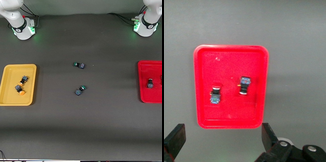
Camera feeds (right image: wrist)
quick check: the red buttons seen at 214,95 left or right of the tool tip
For the red buttons seen at 214,95, it's left.
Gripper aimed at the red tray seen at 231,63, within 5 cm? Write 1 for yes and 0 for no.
0
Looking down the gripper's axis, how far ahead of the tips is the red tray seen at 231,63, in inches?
13.4 in or so.
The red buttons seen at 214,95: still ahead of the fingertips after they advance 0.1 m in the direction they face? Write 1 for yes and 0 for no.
1
